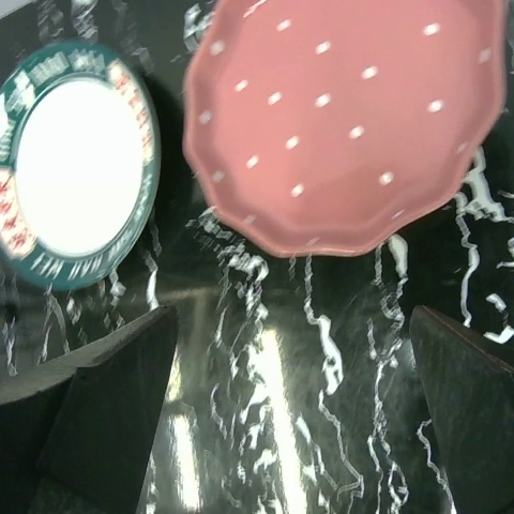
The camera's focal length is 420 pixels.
Which side edge of the image, left or right, would the white plate at (70, 161) reach if pushed sideways along the longest route out?
[A] right
[B] left
A
If this photo were cropped to just its right half, would most of the white plate at (70, 161) survive the crop?
[A] yes
[B] no
B
